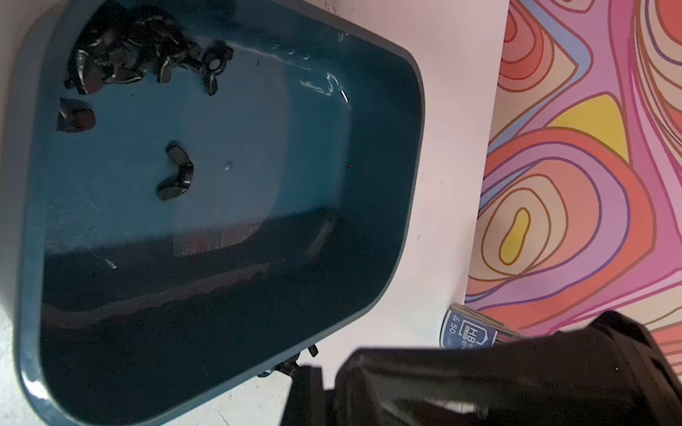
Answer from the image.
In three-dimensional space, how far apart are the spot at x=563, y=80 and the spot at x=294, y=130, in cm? 52.6 cm
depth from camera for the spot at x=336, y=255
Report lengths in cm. 33.9 cm
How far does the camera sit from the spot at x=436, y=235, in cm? 55.8 cm
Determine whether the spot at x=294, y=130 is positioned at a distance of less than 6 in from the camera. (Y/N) N
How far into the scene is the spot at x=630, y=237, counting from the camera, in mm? 628 mm
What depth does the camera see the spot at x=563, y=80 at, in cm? 64.0 cm
